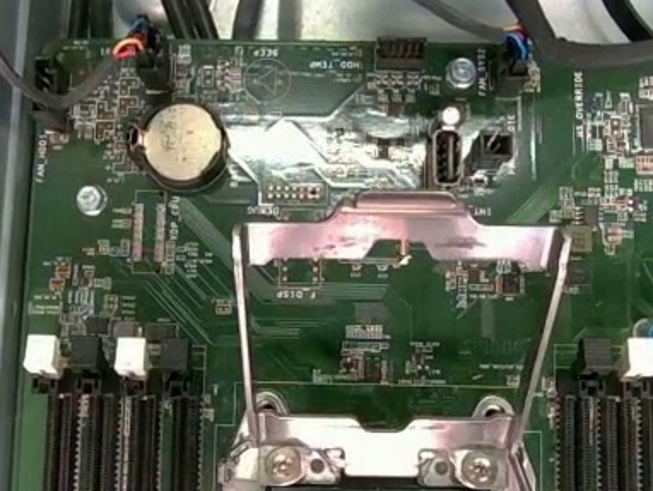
depth of the cpu cover at x=344, y=238
Answer in inches. Round it.

Around 5 in.

depth of the spot at x=363, y=331
Answer in inches. Round it.

Around 7 in.

depth of the spot at x=298, y=166
Answer in inches. Round it.

Around 7 in.

depth of the spot at x=2, y=47
Answer in inches. Round it.

Around 7 in.

depth of the spot at x=571, y=94
Answer in inches. Round it.

Around 7 in.

